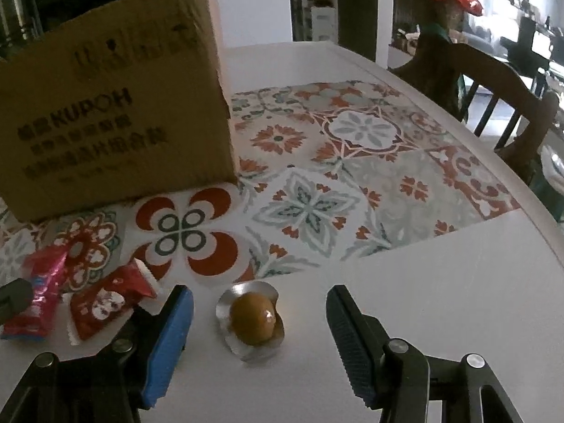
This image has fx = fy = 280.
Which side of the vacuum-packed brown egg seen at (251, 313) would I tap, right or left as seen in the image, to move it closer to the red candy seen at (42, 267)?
Right.

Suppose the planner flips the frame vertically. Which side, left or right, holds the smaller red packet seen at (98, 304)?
Left.

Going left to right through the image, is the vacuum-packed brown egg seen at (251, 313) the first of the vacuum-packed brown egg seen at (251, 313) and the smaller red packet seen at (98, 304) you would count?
No.

